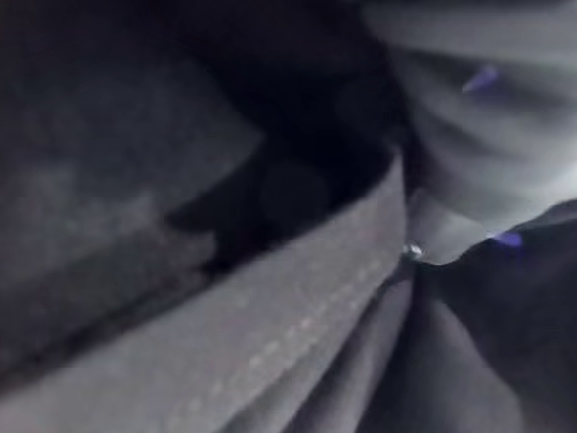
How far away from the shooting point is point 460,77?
0.168 ft

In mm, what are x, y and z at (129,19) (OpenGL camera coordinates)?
(-35, 44, -93)

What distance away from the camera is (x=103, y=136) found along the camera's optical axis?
8.7 cm

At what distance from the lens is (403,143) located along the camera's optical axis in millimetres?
68

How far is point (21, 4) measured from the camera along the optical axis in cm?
8.9

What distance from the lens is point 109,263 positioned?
3.11 inches

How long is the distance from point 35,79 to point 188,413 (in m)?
0.077

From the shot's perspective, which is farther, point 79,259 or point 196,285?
point 79,259

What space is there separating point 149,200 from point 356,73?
0.155 ft

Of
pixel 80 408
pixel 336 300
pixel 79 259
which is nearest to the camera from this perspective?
pixel 80 408

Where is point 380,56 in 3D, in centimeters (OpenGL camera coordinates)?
(1.6, 2.8, -7.2)

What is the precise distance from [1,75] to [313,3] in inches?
2.53

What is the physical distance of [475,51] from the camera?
0.152 ft

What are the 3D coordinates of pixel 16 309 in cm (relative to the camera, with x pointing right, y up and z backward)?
(-4.6, -1.6, -7.3)

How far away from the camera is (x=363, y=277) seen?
0.204 feet

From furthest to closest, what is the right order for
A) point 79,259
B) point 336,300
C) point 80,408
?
point 79,259 > point 336,300 > point 80,408

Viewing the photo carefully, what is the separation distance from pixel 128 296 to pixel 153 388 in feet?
0.128

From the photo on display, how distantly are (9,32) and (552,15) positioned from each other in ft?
0.324

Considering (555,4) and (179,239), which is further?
(179,239)

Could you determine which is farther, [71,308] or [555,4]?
[71,308]

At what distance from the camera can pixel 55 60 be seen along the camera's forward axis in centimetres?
8.9

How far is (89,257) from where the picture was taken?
0.079 meters

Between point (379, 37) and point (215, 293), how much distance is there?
0.038m
